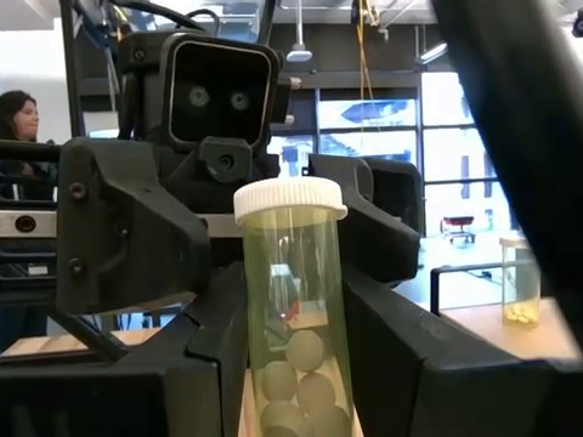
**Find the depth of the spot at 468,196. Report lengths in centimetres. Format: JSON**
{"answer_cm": 462.5}

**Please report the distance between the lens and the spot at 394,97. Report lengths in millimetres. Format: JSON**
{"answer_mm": 4142}

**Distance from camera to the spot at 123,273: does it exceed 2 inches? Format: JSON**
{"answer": true}

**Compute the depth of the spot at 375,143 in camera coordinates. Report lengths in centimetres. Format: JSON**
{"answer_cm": 417.8}

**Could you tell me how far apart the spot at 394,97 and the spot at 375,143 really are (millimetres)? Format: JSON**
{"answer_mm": 508}

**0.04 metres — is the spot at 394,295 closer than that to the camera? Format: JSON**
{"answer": false}

